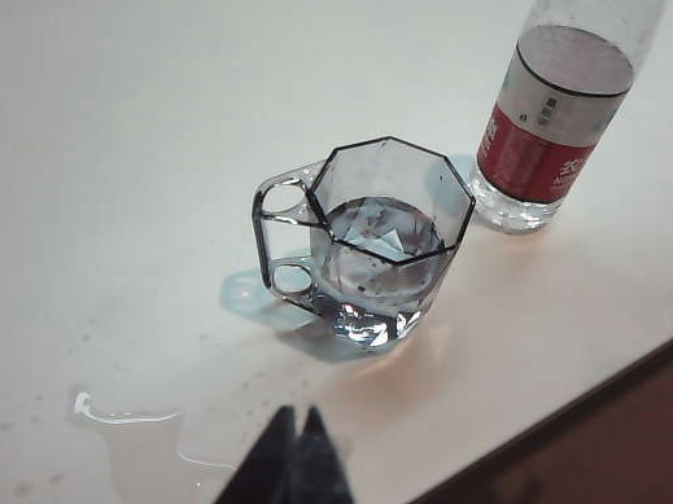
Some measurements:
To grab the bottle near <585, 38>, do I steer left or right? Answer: right
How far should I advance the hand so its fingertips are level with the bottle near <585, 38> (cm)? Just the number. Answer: 24.7
